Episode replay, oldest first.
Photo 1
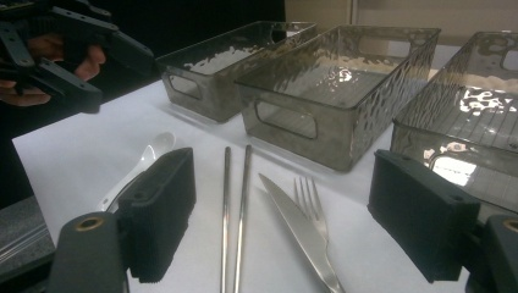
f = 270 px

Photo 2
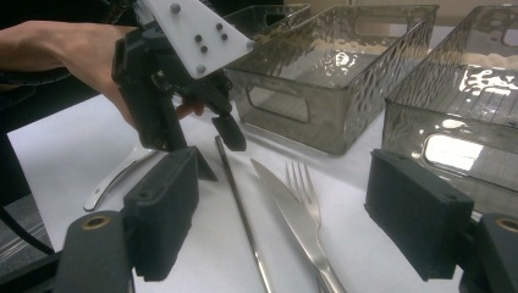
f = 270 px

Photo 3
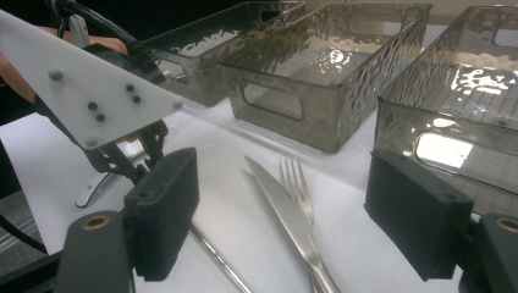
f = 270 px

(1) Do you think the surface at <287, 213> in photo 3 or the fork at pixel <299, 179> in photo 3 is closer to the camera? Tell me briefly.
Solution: Looks like the surface at <287, 213> in photo 3.
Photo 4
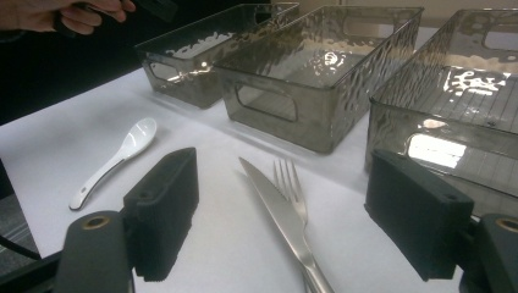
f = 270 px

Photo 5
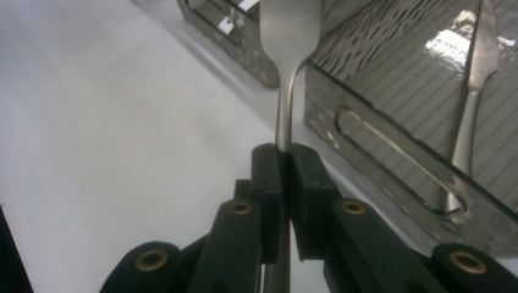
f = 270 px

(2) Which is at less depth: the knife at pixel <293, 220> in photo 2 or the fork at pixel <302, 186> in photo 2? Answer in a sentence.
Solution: The knife is closer.
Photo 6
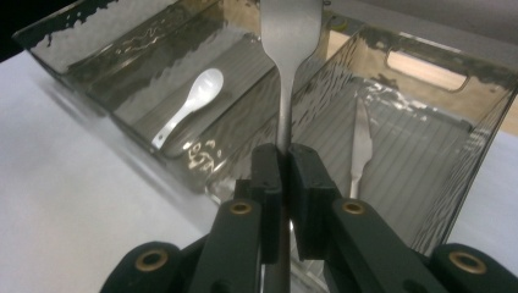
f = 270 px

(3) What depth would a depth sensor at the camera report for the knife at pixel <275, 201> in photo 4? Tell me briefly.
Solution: 22 centimetres.
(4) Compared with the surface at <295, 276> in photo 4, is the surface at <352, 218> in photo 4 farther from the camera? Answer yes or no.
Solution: yes
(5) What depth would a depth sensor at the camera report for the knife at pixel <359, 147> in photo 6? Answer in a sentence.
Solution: I'd say 30 centimetres.
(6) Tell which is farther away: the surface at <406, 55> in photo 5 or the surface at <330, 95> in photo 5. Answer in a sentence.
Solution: The more distant is the surface at <406, 55> in photo 5.
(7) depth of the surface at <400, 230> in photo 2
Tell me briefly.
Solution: About 8 centimetres.
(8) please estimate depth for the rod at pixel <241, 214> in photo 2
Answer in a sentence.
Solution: The rod at pixel <241, 214> in photo 2 sits about 23 centimetres away.
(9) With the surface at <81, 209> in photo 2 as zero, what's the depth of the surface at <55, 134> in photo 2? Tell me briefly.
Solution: 14 centimetres behind.
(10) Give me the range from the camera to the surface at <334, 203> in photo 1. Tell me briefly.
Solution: Roughly 25 centimetres from the viewpoint.
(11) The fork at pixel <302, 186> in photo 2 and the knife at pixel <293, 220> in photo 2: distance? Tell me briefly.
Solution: 5 centimetres
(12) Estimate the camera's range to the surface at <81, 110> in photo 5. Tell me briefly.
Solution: 26 centimetres, roughly.
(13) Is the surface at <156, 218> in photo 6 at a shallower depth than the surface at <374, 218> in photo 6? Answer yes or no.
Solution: no
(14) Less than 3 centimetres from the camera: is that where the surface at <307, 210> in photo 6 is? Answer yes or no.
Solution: no
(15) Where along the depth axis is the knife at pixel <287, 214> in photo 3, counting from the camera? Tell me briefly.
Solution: About 21 centimetres.
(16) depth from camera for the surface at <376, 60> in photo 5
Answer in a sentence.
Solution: I'd say 24 centimetres.
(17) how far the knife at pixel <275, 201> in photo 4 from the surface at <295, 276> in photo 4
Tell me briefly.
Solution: About 6 centimetres apart.
